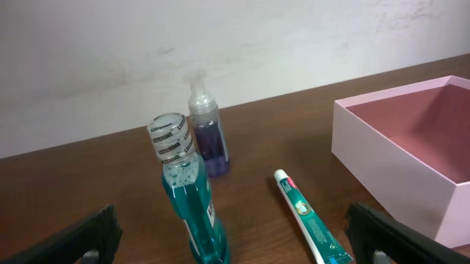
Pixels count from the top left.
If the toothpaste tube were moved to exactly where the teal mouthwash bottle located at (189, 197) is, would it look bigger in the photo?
Yes
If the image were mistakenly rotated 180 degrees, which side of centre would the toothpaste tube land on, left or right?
Left
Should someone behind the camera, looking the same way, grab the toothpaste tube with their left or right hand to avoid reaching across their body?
Right
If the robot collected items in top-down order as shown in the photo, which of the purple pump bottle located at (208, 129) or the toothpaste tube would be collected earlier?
The purple pump bottle
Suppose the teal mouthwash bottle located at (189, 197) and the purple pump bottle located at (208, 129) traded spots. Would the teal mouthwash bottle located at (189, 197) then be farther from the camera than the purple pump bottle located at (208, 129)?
Yes
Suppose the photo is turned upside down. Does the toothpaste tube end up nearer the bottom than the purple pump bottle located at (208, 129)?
No
